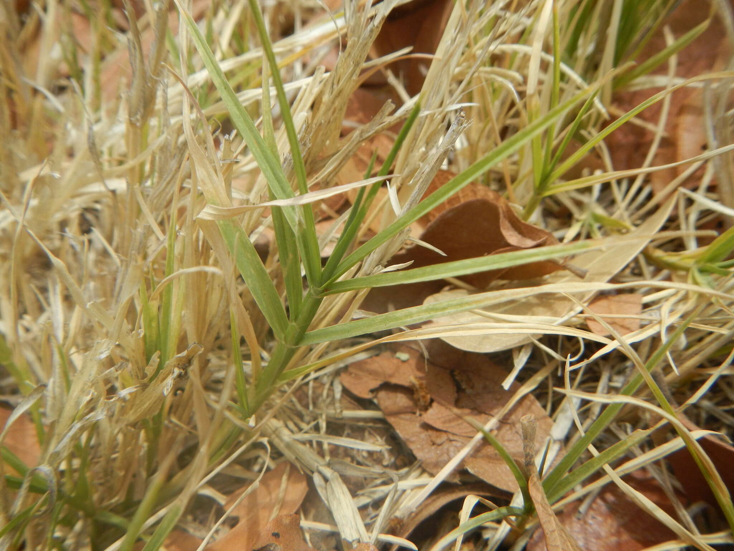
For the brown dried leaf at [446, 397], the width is three centimetres.
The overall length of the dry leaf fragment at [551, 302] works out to seven centimetres.
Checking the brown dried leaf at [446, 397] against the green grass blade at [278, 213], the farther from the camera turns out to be the brown dried leaf.
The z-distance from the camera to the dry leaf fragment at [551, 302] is seventeen centimetres.
